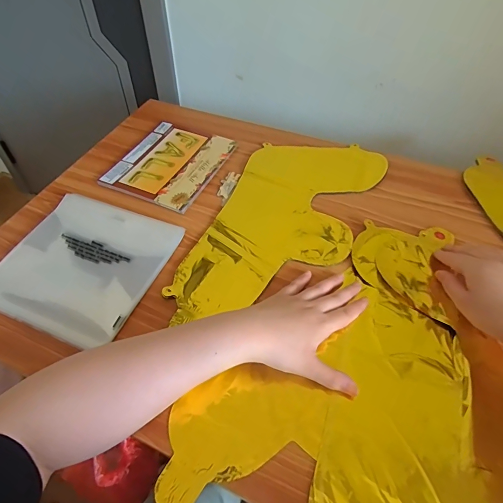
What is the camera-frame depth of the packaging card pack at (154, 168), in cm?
61.5
